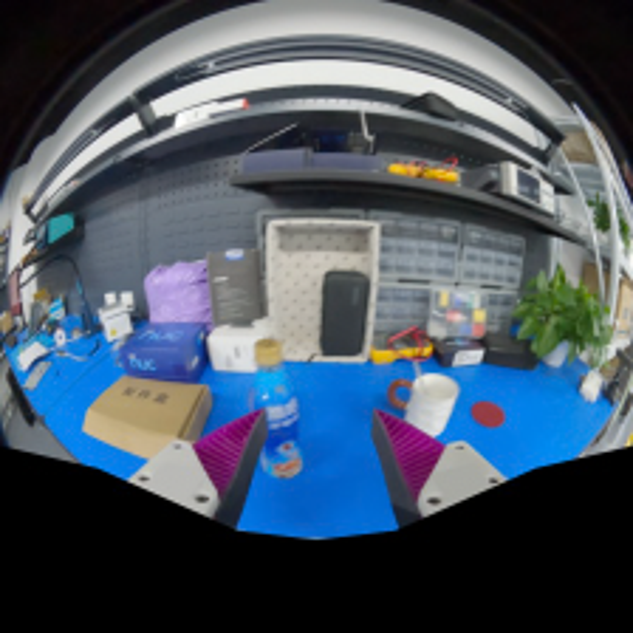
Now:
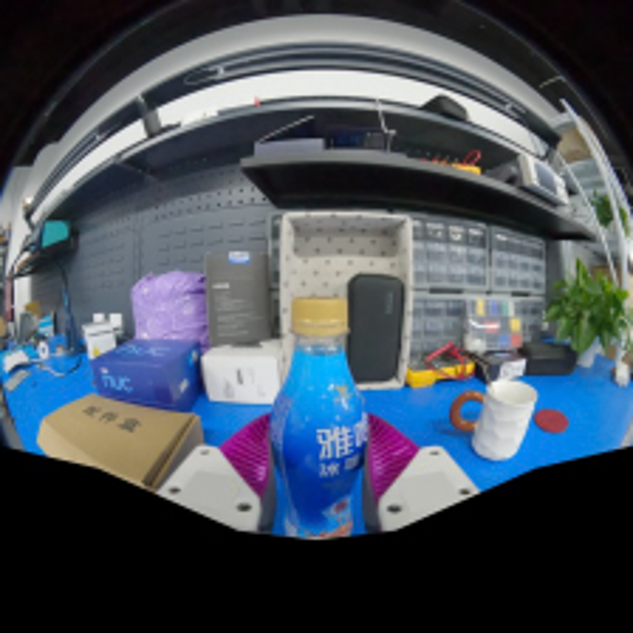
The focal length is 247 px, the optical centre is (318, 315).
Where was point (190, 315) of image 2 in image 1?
[196, 300]
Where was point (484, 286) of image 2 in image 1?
[452, 279]
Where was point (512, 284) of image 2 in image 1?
[483, 277]
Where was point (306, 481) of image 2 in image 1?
[266, 431]
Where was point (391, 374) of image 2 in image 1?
[357, 350]
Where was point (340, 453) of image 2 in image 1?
[279, 418]
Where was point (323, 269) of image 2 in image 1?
[304, 263]
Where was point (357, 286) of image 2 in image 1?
[329, 282]
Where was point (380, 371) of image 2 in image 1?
[347, 348]
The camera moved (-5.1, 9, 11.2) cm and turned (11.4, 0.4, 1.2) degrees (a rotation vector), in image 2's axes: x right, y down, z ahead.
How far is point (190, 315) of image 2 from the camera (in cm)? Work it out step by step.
In image 1: (196, 300)
Lens distortion: too large to triangulate
Depth ~ 49.6 cm
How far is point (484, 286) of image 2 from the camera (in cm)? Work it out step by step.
In image 1: (452, 279)
Lens distortion: too large to triangulate
Depth ~ 53.6 cm
